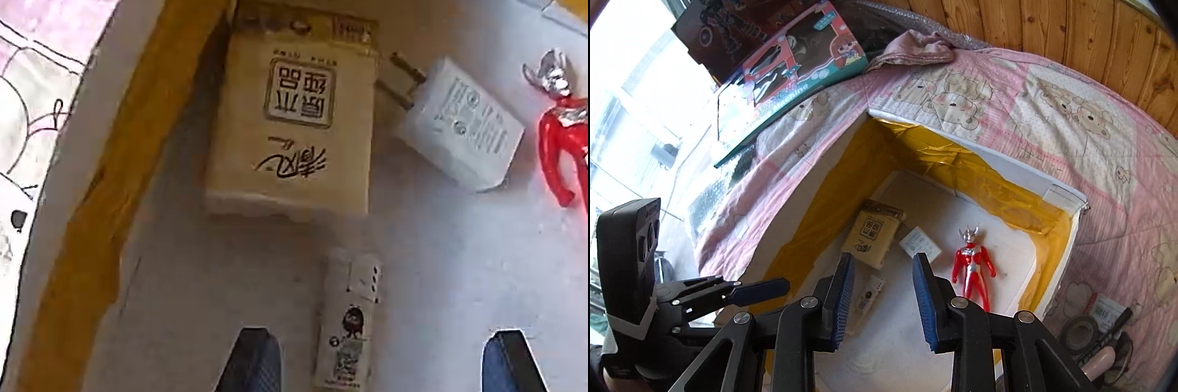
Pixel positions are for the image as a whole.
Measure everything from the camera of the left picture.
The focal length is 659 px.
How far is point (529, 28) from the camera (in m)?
0.282
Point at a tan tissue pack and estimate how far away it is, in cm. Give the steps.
Pixel: (295, 127)
Opposite edges: (218, 103), (374, 118)
Apparent size = √((374 - 218)² + (118 - 103)²) = 157 px
Physical size ≈ 5.3 cm
Distance = focal length × physical size / apparent size = 659 × 5.3 / 157 = 22.2 cm
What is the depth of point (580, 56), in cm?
28.7
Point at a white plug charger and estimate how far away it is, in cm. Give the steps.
Pixel: (452, 124)
Opposite edges: (419, 154), (477, 82)
Apparent size = √((477 - 419)² + (154 - 82)²) = 92 px
Physical size ≈ 3.5 cm
Distance = focal length × physical size / apparent size = 659 × 3.5 / 92 = 25.1 cm
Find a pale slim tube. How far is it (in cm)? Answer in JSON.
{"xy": [343, 373], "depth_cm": 22.0}
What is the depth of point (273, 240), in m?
0.227
